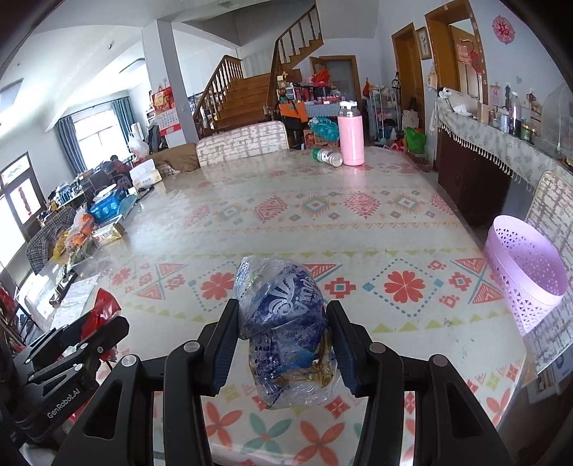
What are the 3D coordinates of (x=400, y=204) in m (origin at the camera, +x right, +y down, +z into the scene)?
(0.229, -0.083, 0.379)

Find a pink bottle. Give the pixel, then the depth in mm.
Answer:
[350,136], 517 mm

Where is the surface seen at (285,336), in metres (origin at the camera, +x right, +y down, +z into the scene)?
(0.001, 0.040, 0.094)

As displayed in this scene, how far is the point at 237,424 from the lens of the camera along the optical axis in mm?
149

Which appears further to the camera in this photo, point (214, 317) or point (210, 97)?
point (210, 97)

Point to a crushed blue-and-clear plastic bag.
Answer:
(283, 323)

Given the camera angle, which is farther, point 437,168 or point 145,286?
point 437,168

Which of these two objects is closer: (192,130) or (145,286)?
(145,286)

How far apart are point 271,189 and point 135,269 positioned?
0.365 metres

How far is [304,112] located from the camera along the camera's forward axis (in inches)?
99.59

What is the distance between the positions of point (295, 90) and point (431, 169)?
2.179 metres

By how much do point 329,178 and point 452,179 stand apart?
4.505ft

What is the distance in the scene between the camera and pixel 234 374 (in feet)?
0.632

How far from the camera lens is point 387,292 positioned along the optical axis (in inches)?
9.36

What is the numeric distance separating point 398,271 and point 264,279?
0.220 meters

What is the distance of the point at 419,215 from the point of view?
341 mm

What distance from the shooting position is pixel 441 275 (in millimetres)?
233

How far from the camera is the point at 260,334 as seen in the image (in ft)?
0.317

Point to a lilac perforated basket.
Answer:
(526, 273)

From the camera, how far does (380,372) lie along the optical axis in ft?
0.193
